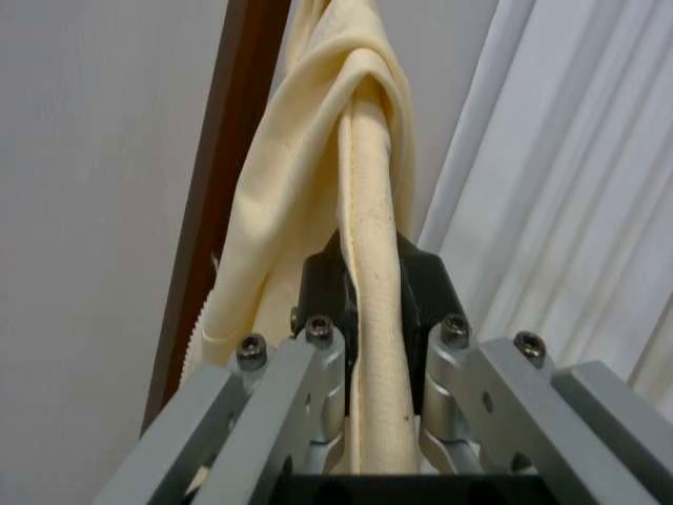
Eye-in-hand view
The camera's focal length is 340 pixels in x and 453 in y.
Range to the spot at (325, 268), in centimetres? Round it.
11 centimetres
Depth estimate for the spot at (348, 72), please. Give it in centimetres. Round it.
13 centimetres
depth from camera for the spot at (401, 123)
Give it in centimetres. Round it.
14 centimetres
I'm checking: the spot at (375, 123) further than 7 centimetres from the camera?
Yes
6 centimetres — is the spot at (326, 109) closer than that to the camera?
No
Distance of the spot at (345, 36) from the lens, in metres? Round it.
0.13 metres
